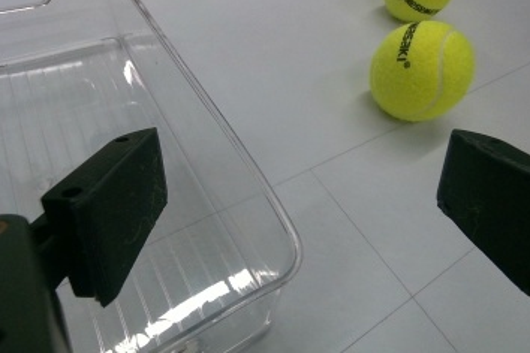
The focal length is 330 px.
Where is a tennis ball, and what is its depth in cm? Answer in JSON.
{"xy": [422, 60], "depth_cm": 19.5}
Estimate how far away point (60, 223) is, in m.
0.062
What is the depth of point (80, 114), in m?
0.214
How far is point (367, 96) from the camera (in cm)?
24.8
